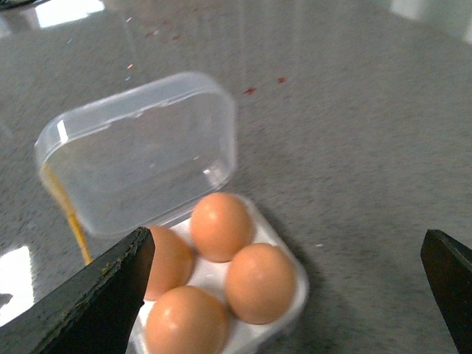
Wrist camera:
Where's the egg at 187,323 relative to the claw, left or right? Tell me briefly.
Hmm, left.
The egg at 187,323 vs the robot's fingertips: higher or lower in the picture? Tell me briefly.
The egg at 187,323 is lower in the picture.
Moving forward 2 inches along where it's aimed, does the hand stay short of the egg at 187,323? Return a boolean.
False
